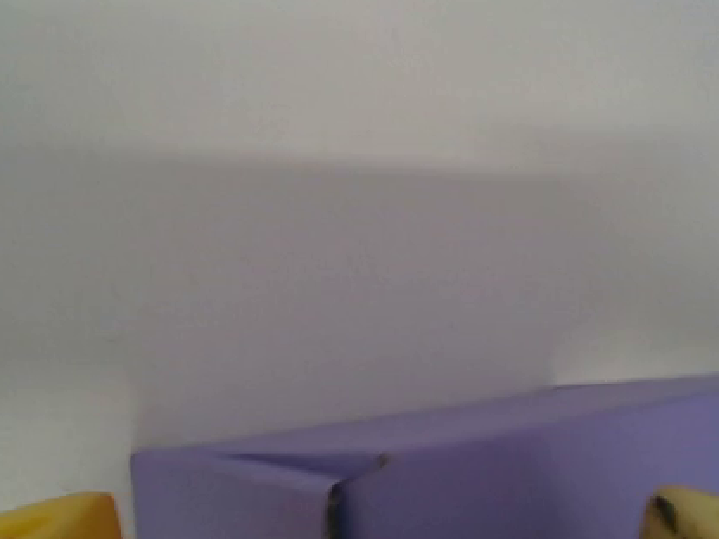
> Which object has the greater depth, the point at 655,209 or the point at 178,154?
point at 655,209
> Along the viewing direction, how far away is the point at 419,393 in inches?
8.5
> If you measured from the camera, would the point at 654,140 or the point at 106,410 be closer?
point at 106,410
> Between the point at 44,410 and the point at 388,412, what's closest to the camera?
point at 44,410
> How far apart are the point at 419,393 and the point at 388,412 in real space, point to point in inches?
0.5
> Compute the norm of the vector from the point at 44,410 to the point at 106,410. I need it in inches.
0.6
